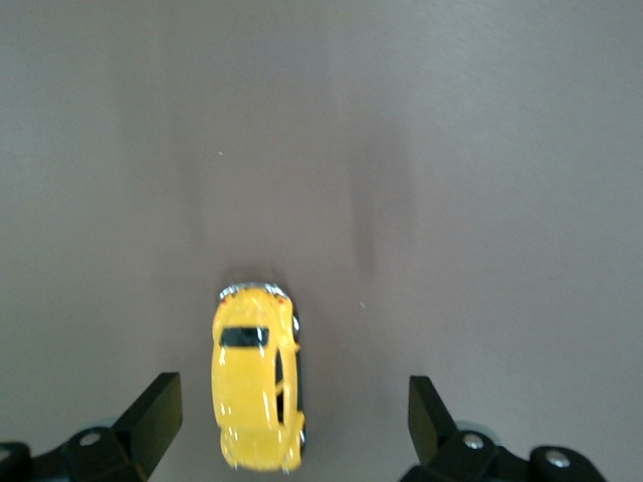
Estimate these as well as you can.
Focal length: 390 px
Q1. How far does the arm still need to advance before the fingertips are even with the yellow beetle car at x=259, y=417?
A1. 1.1in

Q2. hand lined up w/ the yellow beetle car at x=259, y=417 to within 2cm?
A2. No

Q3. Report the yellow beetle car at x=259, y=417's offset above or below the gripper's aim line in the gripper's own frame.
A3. Down 1.3in

